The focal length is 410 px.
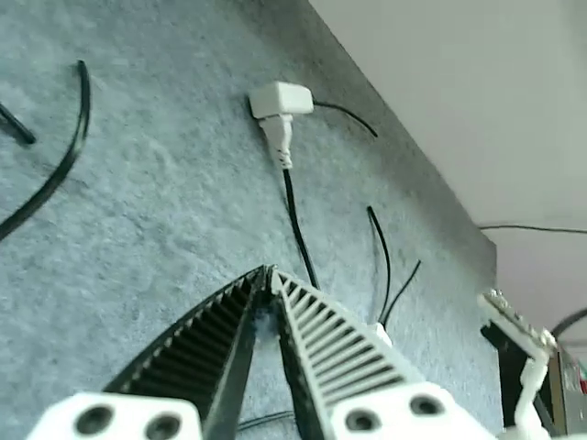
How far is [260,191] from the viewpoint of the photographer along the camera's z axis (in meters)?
0.304

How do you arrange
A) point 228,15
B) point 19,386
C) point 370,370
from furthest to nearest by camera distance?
point 228,15 > point 19,386 > point 370,370

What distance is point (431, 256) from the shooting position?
1.723 ft

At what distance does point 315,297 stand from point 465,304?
0.530m

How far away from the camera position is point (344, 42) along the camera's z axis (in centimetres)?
44.9

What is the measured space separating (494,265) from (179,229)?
650 mm

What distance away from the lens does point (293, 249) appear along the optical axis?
0.319 m

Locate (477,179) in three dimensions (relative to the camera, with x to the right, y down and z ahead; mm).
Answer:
(266, -60, 601)

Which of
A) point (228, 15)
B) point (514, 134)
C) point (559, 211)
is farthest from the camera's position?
point (559, 211)

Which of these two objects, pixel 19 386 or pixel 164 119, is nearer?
pixel 19 386

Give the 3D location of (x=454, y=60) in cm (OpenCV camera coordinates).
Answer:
(17.0, -17.0, 44.0)

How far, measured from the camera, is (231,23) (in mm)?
317

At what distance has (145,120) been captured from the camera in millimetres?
240

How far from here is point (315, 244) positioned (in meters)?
0.342

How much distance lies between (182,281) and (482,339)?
0.524m

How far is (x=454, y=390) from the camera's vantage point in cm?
49.5

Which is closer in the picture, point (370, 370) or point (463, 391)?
point (370, 370)

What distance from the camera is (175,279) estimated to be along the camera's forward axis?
0.768ft

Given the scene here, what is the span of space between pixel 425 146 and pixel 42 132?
47.7cm

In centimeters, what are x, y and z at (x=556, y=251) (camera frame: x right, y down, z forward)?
(45.4, 5.3, 71.8)

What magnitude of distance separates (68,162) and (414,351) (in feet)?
1.235

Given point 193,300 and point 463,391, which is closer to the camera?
point 193,300
